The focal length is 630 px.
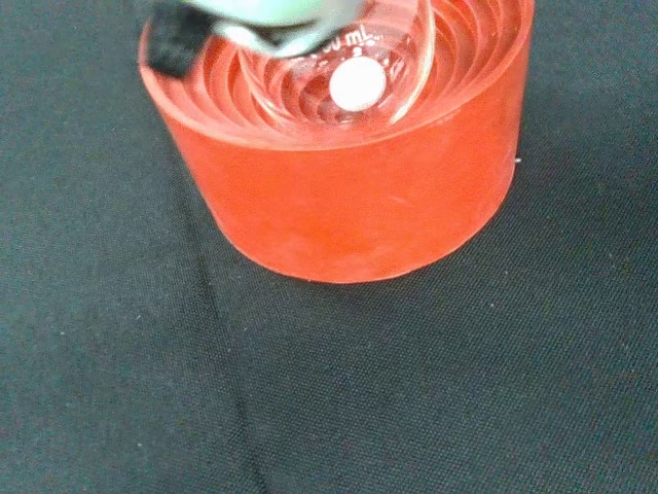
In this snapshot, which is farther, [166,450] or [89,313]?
[89,313]

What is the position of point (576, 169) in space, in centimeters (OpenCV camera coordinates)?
(6.8, -2.2, 17.7)

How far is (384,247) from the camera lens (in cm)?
15.3

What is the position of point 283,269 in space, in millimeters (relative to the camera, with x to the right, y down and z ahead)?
(-13, 6, 166)

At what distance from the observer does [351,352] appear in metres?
0.155

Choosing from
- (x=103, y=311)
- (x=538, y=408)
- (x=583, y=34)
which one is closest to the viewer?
(x=538, y=408)

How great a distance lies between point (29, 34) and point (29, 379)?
0.151m

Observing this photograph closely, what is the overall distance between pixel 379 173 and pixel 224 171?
1.38 inches

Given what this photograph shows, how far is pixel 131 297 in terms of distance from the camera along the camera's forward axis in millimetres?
173

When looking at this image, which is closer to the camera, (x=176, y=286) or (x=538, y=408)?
(x=538, y=408)

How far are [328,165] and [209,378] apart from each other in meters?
0.064

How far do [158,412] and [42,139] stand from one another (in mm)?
112

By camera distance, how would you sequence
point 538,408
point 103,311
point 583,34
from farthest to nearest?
point 583,34
point 103,311
point 538,408

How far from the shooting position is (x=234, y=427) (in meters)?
0.148

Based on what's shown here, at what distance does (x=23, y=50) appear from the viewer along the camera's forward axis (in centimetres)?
24.3

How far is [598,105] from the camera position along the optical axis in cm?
18.9

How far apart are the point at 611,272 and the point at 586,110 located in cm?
5.7

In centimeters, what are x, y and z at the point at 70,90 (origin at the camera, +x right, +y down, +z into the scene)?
(-9.3, -5.6, 22.6)

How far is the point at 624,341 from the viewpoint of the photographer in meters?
0.148

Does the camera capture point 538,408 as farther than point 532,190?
No

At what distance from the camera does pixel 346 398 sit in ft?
0.487

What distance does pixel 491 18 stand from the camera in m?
0.150

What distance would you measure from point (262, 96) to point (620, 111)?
0.350 ft
